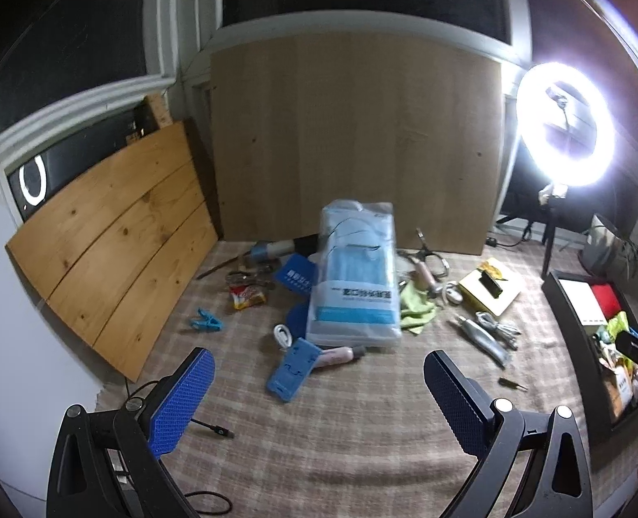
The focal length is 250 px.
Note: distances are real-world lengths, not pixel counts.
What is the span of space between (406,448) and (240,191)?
0.500 meters

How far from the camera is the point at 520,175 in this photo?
440 mm

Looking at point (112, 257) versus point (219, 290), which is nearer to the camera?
point (112, 257)

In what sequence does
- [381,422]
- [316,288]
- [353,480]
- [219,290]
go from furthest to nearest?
[219,290] → [316,288] → [381,422] → [353,480]

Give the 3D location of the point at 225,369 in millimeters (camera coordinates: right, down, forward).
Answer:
(-126, 147, 300)

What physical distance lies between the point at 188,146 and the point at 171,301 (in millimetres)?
311

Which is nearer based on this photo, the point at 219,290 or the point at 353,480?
the point at 353,480

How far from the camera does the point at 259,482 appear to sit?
0.187 m

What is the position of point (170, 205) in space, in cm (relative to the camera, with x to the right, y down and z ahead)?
(-26.6, -10.0, 39.4)

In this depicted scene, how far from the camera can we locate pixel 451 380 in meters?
0.077

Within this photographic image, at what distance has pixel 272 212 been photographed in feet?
1.593

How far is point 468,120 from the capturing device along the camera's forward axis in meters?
0.345

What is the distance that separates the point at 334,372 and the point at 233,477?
0.185 metres

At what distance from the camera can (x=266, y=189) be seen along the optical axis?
18.29 inches

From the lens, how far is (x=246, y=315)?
1.217 feet

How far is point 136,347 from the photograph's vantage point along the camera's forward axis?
28.9 cm

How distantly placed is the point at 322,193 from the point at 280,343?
0.274 metres

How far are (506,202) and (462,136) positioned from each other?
0.858ft

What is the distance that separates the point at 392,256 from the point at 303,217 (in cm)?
19.1

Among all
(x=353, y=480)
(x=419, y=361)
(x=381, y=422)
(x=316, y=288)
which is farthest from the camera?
(x=316, y=288)

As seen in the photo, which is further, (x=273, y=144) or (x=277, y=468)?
(x=273, y=144)

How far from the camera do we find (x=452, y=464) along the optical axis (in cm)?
18.4

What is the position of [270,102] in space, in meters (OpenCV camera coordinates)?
(-0.085, -0.281, 0.386)
